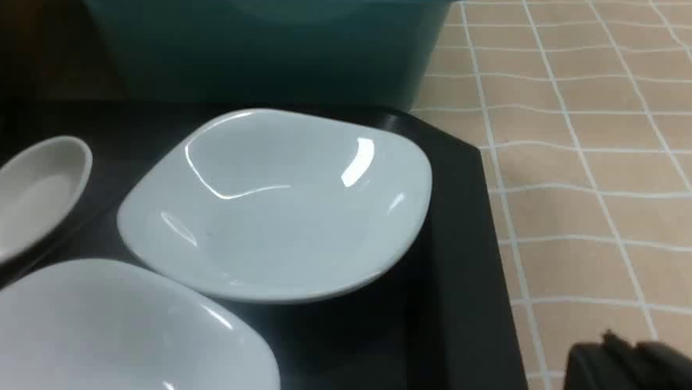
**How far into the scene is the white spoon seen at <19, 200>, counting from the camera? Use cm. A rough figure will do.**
35 centimeters

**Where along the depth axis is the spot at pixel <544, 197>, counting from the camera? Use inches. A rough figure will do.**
15 inches

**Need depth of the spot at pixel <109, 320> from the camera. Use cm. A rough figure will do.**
27 centimeters

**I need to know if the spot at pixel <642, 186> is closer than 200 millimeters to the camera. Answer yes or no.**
No

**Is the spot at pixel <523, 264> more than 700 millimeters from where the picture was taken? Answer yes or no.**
No

